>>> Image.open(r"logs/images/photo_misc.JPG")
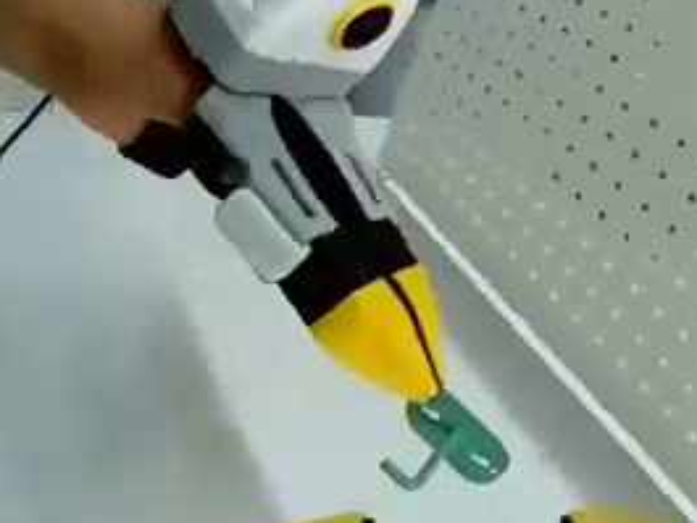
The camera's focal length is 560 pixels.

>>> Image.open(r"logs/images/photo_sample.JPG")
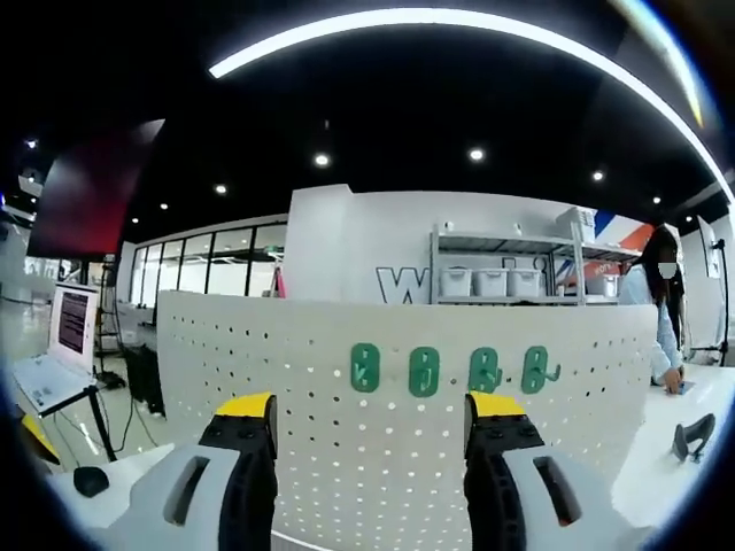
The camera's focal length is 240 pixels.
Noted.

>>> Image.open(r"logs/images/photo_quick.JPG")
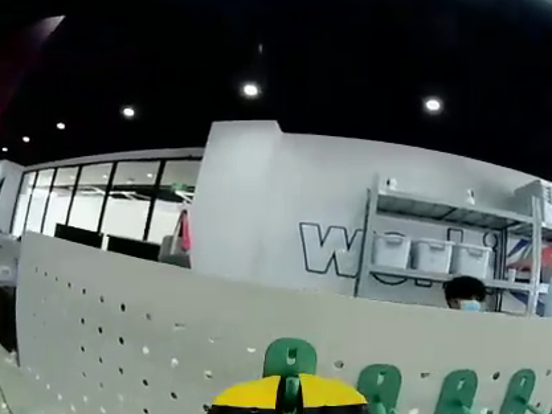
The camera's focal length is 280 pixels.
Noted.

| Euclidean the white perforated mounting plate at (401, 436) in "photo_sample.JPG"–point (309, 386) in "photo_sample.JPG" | 98 mm |
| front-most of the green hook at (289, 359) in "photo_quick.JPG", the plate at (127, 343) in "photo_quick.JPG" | The green hook |
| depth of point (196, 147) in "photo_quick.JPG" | 3773 mm |
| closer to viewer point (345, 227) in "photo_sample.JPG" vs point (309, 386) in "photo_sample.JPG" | Point (309, 386) in "photo_sample.JPG" |
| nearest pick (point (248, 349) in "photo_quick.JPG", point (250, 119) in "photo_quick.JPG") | Point (248, 349) in "photo_quick.JPG" |
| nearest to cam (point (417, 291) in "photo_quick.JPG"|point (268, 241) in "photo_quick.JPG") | Point (417, 291) in "photo_quick.JPG" |
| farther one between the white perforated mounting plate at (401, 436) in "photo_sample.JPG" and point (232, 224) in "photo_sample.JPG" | Point (232, 224) in "photo_sample.JPG" |
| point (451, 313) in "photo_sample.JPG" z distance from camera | 192 mm |
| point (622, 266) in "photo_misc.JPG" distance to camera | 354 mm |
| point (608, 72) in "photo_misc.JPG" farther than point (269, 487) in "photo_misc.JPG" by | 68 mm |
